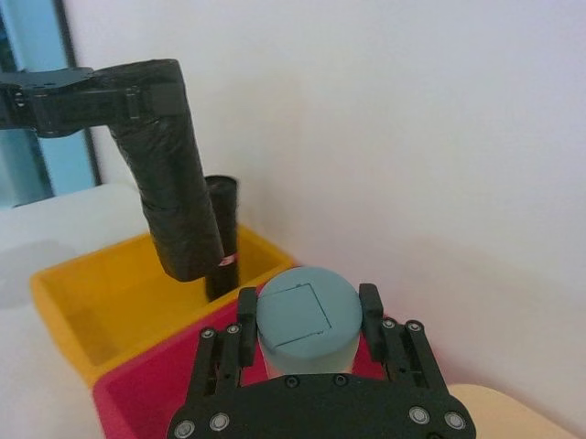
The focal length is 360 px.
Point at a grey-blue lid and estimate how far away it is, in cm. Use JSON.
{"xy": [307, 315], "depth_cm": 15.7}
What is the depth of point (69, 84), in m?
0.19
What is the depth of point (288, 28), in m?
0.34
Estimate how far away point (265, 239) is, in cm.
47.6
